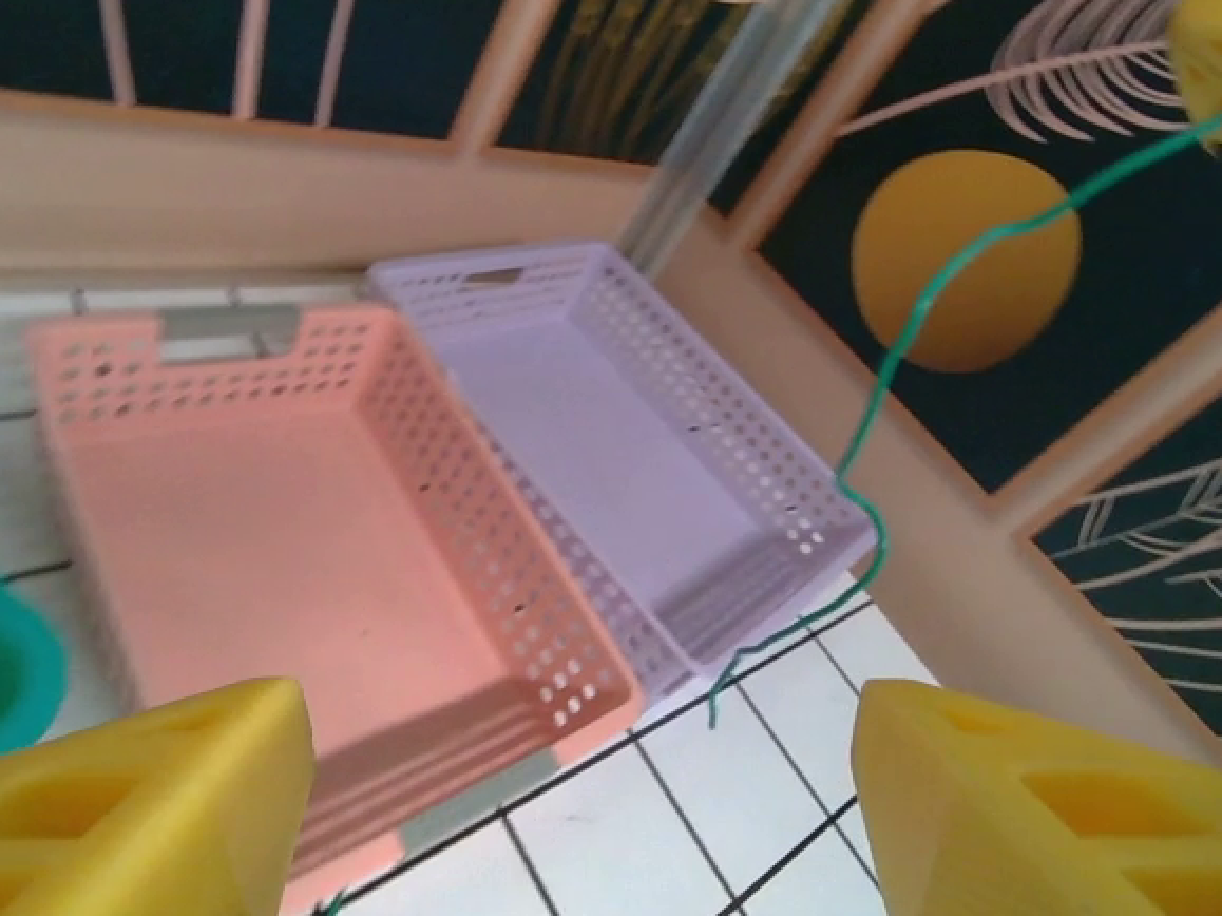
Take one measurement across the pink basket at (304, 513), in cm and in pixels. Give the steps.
True size ≈ 21.7 cm
Edges: (116, 663), (478, 435)
Apparent size = √((478 − 116)² + (663 − 435)²) = 428 px
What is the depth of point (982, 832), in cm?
6.6
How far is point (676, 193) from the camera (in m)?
0.838
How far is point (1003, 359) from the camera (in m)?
0.653
